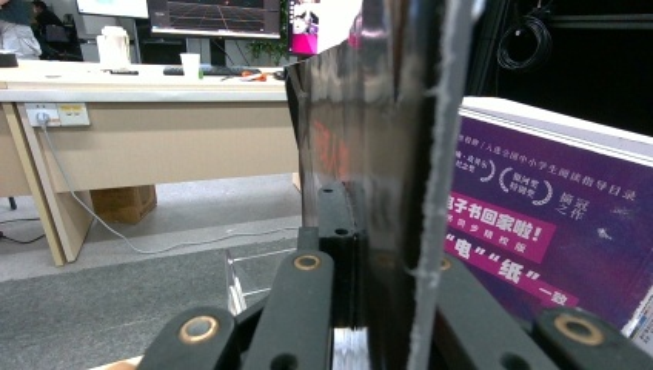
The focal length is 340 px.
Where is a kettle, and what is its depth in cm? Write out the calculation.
Position in the image: (114, 47)
Edge pixels: (99, 48), (129, 45)
Size in the image = sqrt((129 - 99)**2 + (48 - 45)**2) = 30 px
True size ~ 12.6 cm
Distance = focal length * true size / size in the image = 340 * 12.6 / 30 = 142.8 cm
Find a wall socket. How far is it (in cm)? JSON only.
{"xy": [57, 114], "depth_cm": 114.1}
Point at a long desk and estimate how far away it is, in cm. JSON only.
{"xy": [147, 77], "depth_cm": 131.2}
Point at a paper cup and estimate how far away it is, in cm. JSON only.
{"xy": [190, 65], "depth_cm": 134.9}
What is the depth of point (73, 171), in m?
1.25
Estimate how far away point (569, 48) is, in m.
1.07
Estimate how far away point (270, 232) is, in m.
1.74
